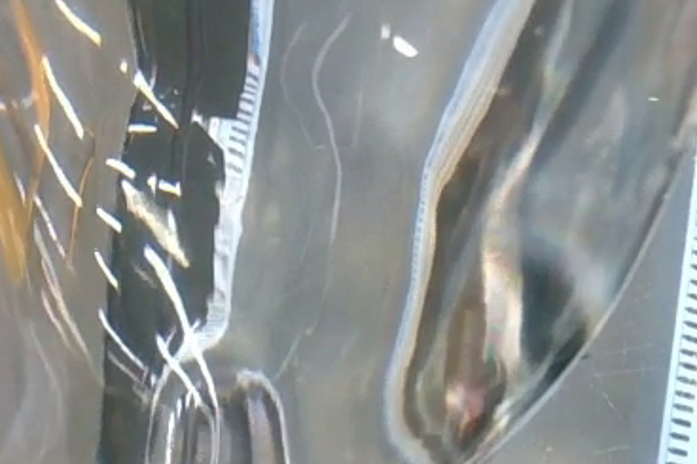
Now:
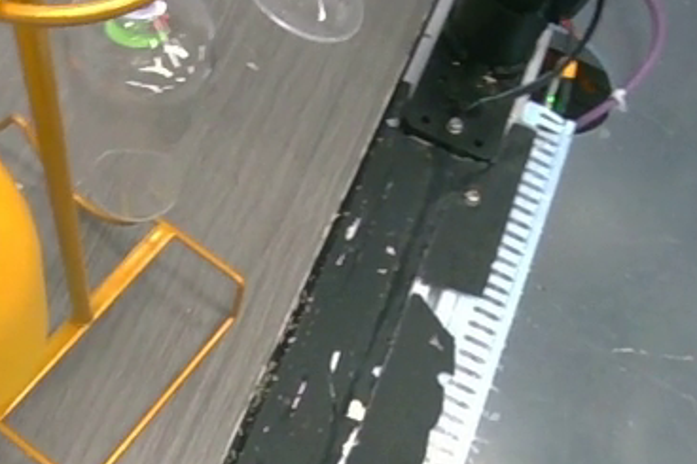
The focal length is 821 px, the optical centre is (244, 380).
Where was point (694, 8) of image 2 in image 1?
out of view
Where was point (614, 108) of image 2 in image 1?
out of view
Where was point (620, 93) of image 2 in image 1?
out of view
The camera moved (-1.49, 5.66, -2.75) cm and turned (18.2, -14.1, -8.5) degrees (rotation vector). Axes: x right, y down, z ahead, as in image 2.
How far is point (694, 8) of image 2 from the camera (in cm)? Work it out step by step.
Match in image 1: out of view, so can't triangulate
Estimated depth ≈ 65.1 cm
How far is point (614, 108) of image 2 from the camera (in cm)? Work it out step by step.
Match in image 1: out of view, so can't triangulate
Estimated depth ≈ 60.5 cm
